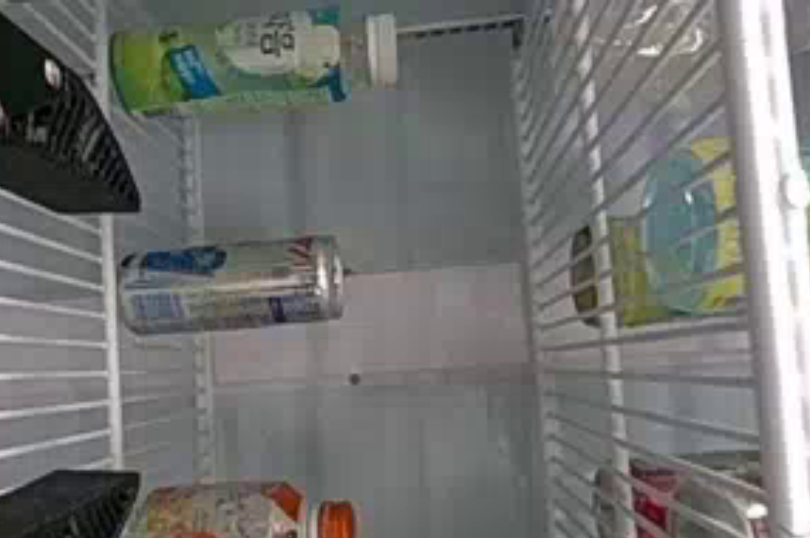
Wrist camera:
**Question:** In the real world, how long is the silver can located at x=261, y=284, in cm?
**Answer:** 13.3 cm

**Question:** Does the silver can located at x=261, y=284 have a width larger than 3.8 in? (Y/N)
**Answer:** N

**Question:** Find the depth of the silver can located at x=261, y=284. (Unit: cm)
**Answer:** 35.8 cm

